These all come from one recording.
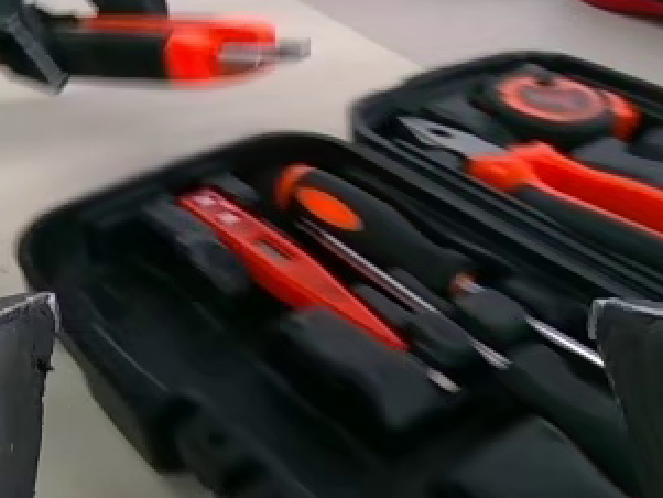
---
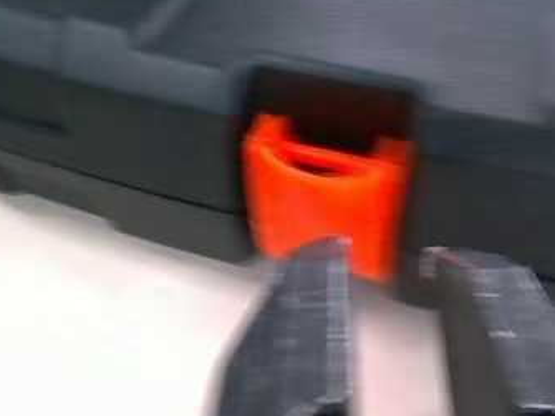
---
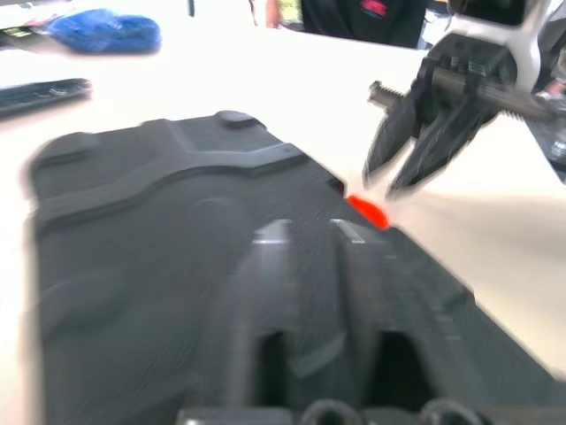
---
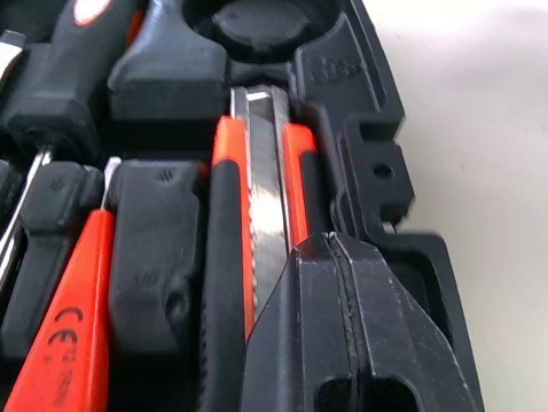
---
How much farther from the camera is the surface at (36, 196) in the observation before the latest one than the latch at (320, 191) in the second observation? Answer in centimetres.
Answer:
3.2 cm
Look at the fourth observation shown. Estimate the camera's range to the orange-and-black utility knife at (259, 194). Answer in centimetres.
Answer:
approximately 11.3 cm
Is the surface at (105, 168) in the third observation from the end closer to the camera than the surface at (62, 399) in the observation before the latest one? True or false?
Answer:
false
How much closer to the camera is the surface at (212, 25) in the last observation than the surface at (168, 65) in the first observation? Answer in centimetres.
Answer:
9.3 cm
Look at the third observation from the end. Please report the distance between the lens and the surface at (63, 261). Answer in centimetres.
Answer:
approximately 18.0 cm
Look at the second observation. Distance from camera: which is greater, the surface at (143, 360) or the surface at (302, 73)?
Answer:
the surface at (143, 360)
